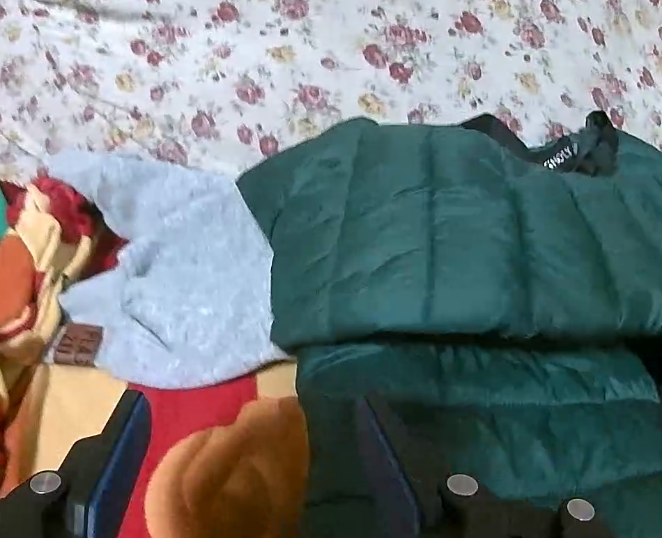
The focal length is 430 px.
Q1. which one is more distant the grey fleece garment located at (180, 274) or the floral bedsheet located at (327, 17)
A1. the floral bedsheet

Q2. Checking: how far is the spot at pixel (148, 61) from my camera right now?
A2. around 404 mm

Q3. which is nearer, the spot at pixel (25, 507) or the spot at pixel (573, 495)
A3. the spot at pixel (25, 507)

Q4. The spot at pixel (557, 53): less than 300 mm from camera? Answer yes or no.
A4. no

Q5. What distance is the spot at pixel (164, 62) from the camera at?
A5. around 405 mm

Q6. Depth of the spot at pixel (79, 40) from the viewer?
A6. around 398 mm

